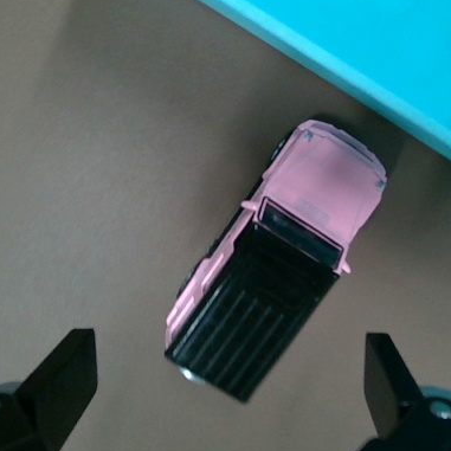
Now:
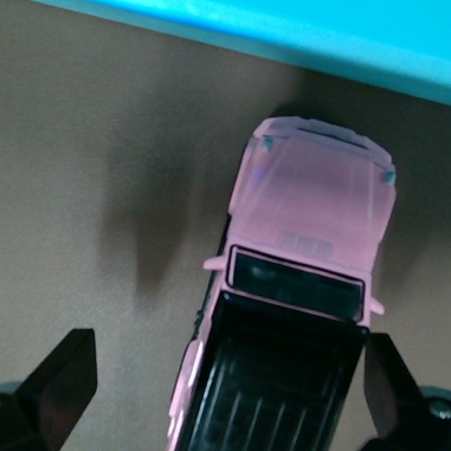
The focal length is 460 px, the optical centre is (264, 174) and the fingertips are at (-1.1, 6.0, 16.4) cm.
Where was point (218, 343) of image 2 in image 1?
[241, 254]
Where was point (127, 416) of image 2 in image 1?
[136, 302]
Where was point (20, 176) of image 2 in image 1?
[117, 103]
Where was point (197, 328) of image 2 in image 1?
[212, 248]
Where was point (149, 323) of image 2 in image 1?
[179, 235]
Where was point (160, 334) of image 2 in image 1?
[183, 244]
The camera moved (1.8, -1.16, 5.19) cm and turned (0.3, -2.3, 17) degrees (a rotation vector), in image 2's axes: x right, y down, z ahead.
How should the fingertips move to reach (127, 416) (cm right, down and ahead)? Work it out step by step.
Match in image 1: (136, 302)
Lens distortion: small
Without the rotation = (136, 302) rotated by (-0.3, 2.3, -17) degrees = (198, 332)
Parallax in y = 332 - 416 = -84 px
Pixels from centre = 332 - 174 = 158 px
Depth = (focal length * move down - pixels from centre * move ahead) / parallax = (460 * (-1.16) - 158 * 5.19) / (-84) = (-533.6 - 820.02) / (-84) = -1353.62 / (-84) = 16.1 cm
Right of the camera ~ -4.9 cm
Down from the camera ~ 8.6 cm
From the fingertips = (right, down, depth) - fingertips = (-4.9, 8.6, 16.1) - (-1.1, 6.0, 16.4) = (-3.8, 2.6, -0.3) cm
Would closing now pinch that exact spot? no
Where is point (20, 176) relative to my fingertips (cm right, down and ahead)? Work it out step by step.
Match in image 1: (117, 103)
Lens distortion: small
Without the rotation = (117, 103) rotated by (-0.3, 2.3, -17) degrees = (123, 149)
Parallax in x = 123 - 20 = 103 px
Pixels from centre = 123 - 264 = -141 px
Depth = (focal length * move right - pixels from centre * move ahead) / parallax = (460 * 1.8 - (-141) * 5.19) / 103 = (828 - (-731.79)) / 103 = 1559.79 / 103 = 15.1 cm
Right of the camera = (x - centre x) * depth / focal length = (20 - 264) * 15.1 / 460 = -8.0 cm
Down from the camera = (y - centre y) * depth / focal length = (176 - 174) * 15.1 / 460 = 0.1 cm
From the fingertips = (right, down, depth) - fingertips = (-8.0, 0.1, 15.1) - (-1.1, 6.0, 16.4) = (-6.9, -5.9, -1.3) cm
Would closing now pinch that exact spot? no
